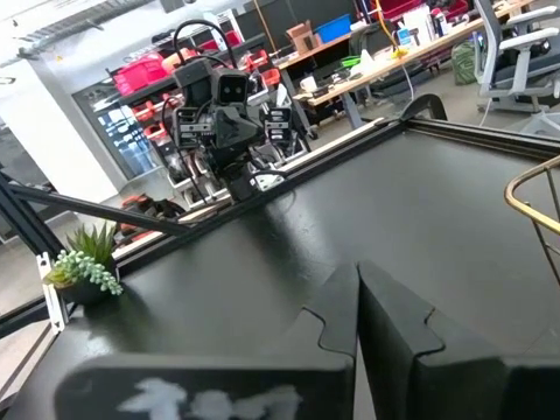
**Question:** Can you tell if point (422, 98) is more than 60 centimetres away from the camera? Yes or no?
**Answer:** yes

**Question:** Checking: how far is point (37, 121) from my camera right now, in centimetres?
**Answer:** 464.1 centimetres

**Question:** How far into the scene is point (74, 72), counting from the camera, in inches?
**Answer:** 184.6 inches

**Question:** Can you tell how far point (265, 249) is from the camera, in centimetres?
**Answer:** 59.4 centimetres

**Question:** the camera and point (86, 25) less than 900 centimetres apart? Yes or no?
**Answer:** yes

